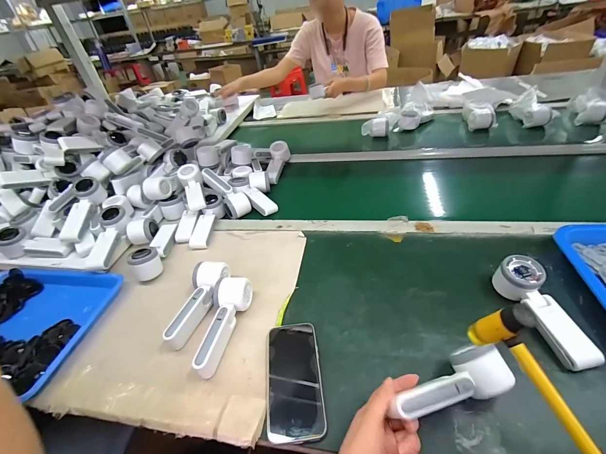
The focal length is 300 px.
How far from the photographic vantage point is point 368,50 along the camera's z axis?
1.387 m

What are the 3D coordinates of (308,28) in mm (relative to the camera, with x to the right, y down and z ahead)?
(27, -972, 1450)

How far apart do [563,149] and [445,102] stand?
44.3cm

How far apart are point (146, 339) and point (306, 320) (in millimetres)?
276

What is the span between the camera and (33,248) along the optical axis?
70.7 centimetres

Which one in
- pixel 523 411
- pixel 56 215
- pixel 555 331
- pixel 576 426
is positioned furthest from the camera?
pixel 56 215

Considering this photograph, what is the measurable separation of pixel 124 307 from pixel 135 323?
53 mm

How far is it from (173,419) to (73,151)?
2.701 ft

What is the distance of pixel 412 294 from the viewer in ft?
1.704

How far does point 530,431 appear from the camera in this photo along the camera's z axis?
353mm

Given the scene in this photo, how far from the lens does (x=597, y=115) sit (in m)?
0.900

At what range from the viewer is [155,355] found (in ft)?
1.599

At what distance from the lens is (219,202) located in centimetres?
77.1

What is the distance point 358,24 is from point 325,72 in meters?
0.248

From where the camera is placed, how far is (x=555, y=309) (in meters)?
0.435

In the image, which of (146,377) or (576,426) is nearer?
(576,426)

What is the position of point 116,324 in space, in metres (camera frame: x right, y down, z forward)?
(-0.335, 0.176, 0.533)

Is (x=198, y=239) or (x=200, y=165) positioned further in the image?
(x=200, y=165)

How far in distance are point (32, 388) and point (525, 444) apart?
0.668m

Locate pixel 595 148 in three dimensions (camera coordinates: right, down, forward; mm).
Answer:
(840, -225, 852)

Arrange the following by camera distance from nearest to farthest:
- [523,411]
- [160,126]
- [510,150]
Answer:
[523,411] < [510,150] < [160,126]

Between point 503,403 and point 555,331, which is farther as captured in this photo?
point 555,331

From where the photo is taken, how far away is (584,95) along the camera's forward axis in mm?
961
